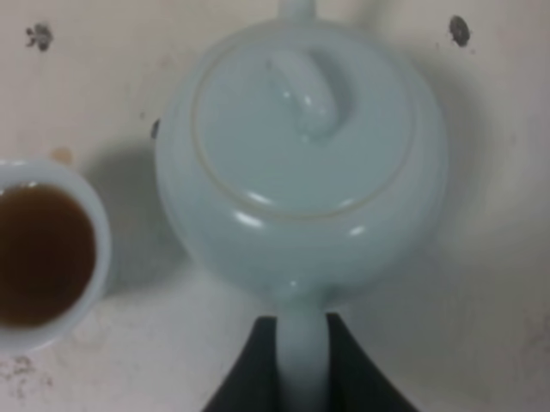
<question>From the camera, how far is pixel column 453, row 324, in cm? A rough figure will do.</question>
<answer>18 cm</answer>
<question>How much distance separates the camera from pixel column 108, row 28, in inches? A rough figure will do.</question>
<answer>8 in</answer>
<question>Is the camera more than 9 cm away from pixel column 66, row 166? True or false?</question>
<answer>True</answer>
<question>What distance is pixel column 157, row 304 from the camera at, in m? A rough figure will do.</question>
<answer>0.19 m</answer>
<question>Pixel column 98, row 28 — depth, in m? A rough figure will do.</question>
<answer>0.21 m</answer>
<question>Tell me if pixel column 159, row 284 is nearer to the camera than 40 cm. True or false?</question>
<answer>True</answer>
